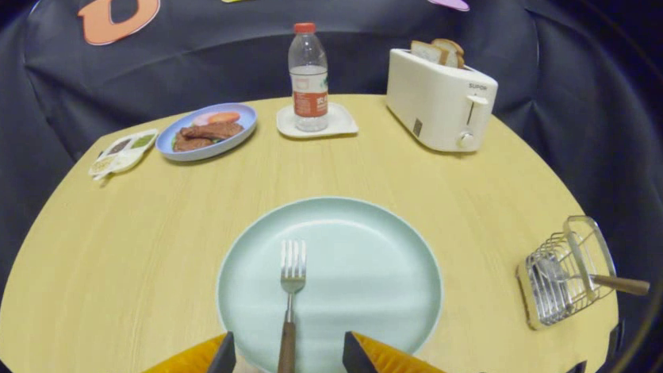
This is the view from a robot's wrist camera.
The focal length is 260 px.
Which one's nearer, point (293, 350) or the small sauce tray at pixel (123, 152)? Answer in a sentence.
Point (293, 350) and the small sauce tray at pixel (123, 152) differ in depth, and the closer of them is point (293, 350).
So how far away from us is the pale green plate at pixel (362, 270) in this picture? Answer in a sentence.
In camera coordinates, the pale green plate at pixel (362, 270) has a depth of 23.8 cm.
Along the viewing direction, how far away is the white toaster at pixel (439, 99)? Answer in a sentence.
The distance from the camera to the white toaster at pixel (439, 99) comes out to 34.1 cm.
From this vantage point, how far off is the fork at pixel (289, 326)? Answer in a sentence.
The distance between the lens and the fork at pixel (289, 326) is 17.0 cm.
